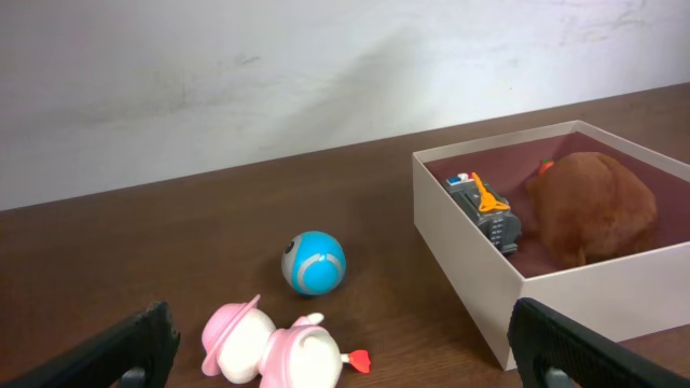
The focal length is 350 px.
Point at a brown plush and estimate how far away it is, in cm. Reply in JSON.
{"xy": [593, 201], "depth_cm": 29.7}
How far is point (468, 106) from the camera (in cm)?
64.4
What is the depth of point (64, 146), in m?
0.562
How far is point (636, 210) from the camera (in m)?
0.285
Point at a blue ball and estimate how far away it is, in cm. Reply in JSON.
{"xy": [313, 254], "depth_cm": 30.5}
